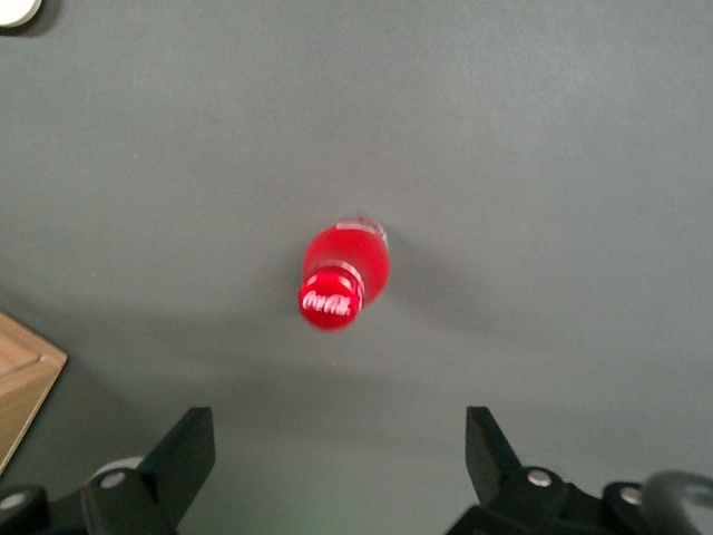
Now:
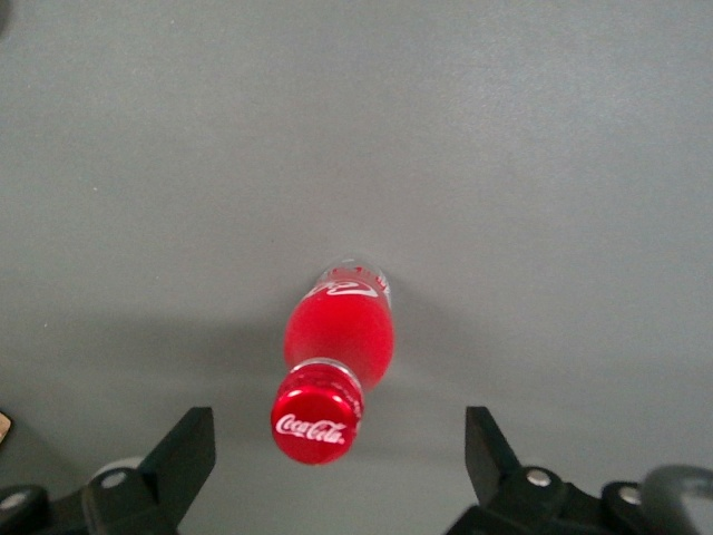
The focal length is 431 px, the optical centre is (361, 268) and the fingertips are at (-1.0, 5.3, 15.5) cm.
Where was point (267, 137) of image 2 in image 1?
[283, 109]
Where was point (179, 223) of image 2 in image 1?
[208, 184]
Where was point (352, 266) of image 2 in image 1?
[355, 217]
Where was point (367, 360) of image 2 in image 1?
[368, 271]
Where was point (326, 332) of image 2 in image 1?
[337, 251]
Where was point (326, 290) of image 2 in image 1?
[335, 226]
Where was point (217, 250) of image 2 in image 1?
[240, 207]
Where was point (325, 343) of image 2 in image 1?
[337, 253]
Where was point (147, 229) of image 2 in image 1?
[180, 190]
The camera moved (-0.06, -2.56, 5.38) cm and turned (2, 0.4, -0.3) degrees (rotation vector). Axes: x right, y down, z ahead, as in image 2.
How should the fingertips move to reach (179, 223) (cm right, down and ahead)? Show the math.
Same point in image 1: (208, 184)
Lens distortion: small
Without the rotation = (208, 184) rotated by (-2, -0.4, 0.3) degrees = (206, 199)
Parallax in x = 206 − 179 = 27 px
Pixels from centre = 206 − 361 = -155 px
Depth = (focal length × move right − pixels from centre × move ahead) ÷ parallax = (431 × (-0.06) − (-155) × 5.38) ÷ 27 = (-25.86 − (-833.9)) ÷ 27 = 808.04 ÷ 27 = 29.9 cm
Right of the camera = (x − centre x) × depth ÷ focal length = (179 − 361) × 29.9 ÷ 431 = -12.6 cm
Down from the camera = (y − centre y) × depth ÷ focal length = (223 − 268) × 29.9 ÷ 431 = -3.1 cm
Offset = (right, down, depth) − fingertips = (-12.6, -3.1, 29.9) − (-1.0, 5.3, 15.5) = (-11.6, -8.4, 14.4) cm
Would closing now pinch that exact spot? no
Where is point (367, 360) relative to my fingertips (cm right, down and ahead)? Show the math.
Same point in image 1: (368, 271)
Lens distortion: small
Without the rotation = (368, 271) rotated by (-2, -0.4, 0.3) degrees = (365, 286)
Parallax in y = 286 − 360 = -74 px
Pixels from centre = 286 − 268 = 18 px
Depth = (focal length × move down − pixels from centre × move ahead) ÷ parallax = (431 × (-2.56) − 18 × 5.38) ÷ (-74) = (-1103.36 − 96.84) ÷ (-74) = -1200.2 ÷ (-74) = 16.2 cm
Right of the camera = (x − centre x) × depth ÷ focal length = (367 − 361) × 16.2 ÷ 431 = 0.2 cm
Down from the camera = (y − centre y) × depth ÷ focal length = (360 − 268) × 16.2 ÷ 431 = 3.5 cm
Offset = (right, down, depth) − fingertips = (0.2, 3.5, 16.2) − (-1.0, 5.3, 15.5) = (1.2, -1.8, 0.7) cm
Would closing now pinch that exact spot? maybe
